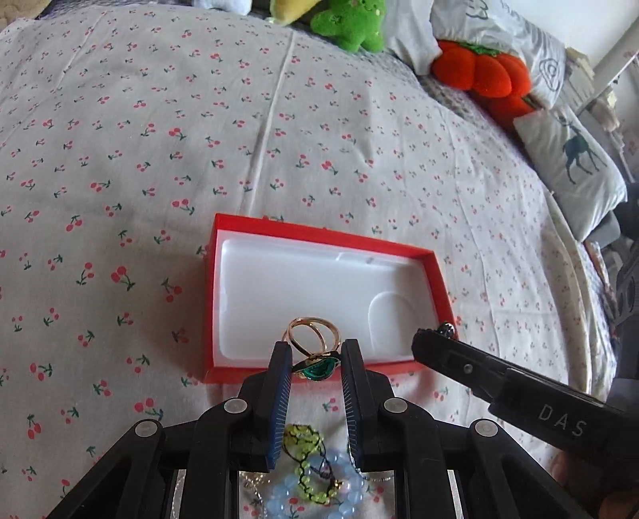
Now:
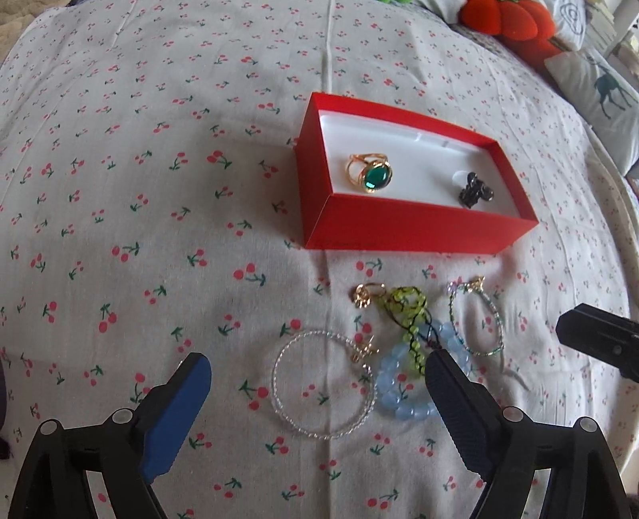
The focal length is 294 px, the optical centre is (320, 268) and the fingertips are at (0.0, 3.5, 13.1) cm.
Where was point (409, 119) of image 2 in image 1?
[330, 238]
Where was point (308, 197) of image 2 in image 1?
[205, 337]
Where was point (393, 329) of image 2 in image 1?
[286, 460]
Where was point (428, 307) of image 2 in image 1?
[325, 439]
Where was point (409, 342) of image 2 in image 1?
[300, 477]
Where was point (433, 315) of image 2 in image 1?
[329, 445]
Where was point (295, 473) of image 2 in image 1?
out of view
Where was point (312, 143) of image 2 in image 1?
[208, 281]
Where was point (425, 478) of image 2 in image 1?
out of view
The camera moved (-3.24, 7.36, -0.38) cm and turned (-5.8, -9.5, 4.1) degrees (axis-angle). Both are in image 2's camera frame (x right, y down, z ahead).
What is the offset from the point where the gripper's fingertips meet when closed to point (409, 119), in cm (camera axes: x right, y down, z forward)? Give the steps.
In image 1: (330, 238)
Lens distortion: too large to triangulate
Depth by eye ~ 20.1 cm
Right of the camera ~ 7.0 cm
Down from the camera ~ -11.6 cm
Offset = (right, down, depth) - fingertips = (7.0, -11.6, 20.1) - (0.0, 3.5, 13.1) = (7.0, -15.1, 7.0) cm
Would closing now pinch that exact spot? no
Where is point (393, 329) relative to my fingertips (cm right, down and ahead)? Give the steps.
In image 1: (286, 460)
Lens distortion: too large to triangulate
Depth by eye ~ 18.2 cm
Right of the camera ~ 4.7 cm
Down from the camera ~ 3.9 cm
Offset = (right, down, depth) - fingertips = (4.7, 3.9, 18.2) - (0.0, 3.5, 13.1) = (4.7, 0.4, 5.1) cm
Would closing now pinch that exact spot? no
